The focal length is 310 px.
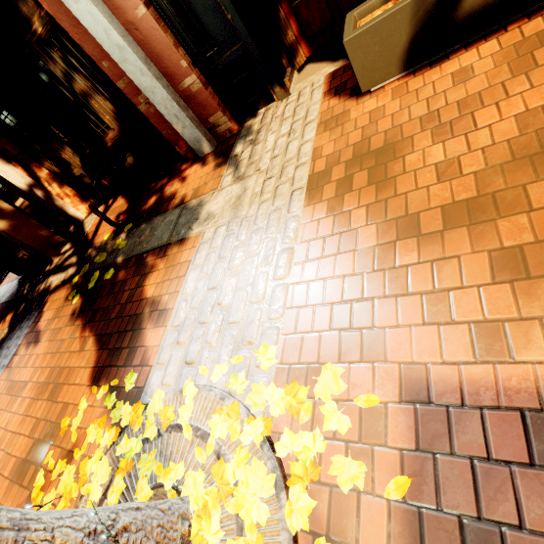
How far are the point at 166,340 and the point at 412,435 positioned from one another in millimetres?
2068

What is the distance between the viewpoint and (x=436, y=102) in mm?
2529

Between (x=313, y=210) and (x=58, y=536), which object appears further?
(x=313, y=210)

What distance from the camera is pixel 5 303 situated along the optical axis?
6.87m

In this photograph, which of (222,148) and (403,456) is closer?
(403,456)

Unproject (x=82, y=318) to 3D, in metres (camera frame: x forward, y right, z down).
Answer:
(4.04, -2.52, 0.62)

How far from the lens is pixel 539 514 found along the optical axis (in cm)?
107

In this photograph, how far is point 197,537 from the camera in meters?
1.60

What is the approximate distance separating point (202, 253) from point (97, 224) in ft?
13.1

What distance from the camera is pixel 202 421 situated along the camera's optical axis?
2.01 m

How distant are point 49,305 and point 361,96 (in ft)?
18.0

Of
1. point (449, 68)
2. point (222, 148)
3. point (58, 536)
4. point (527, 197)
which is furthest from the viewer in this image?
point (222, 148)

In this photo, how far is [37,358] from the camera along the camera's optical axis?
4179 millimetres

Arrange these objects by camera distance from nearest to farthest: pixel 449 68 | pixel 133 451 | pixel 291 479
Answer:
1. pixel 291 479
2. pixel 133 451
3. pixel 449 68

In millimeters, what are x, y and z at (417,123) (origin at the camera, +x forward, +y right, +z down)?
(2513, 1113, -1136)

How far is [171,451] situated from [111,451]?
0.69 meters

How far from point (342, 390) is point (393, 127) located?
216 cm

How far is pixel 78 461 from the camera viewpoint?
2.52m

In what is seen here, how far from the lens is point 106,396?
2.82 metres

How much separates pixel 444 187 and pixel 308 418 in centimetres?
163

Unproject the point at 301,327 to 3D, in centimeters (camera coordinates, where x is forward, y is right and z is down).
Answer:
(203, 19, 36)

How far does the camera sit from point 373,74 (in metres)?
2.93

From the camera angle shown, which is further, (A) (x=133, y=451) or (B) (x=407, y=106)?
(B) (x=407, y=106)
